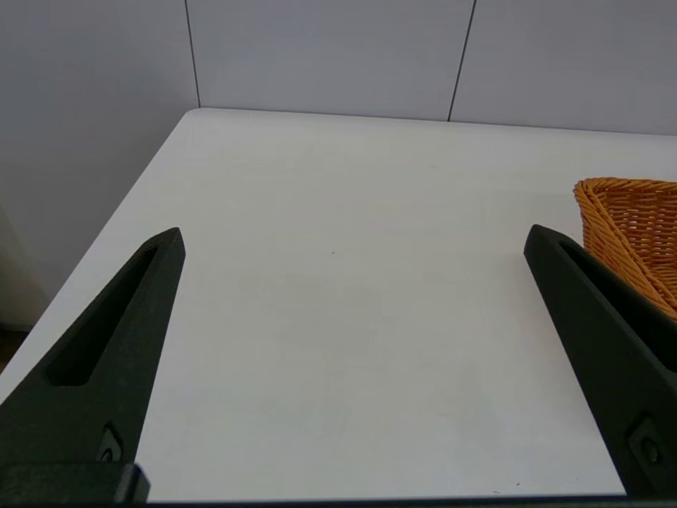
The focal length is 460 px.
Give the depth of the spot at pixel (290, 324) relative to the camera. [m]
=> About 0.373 m
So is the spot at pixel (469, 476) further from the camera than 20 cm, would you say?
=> Yes
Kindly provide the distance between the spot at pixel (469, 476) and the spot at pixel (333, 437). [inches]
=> About 3.6 in
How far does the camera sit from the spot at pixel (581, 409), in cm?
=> About 33.9 cm
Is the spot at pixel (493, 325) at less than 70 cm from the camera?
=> Yes
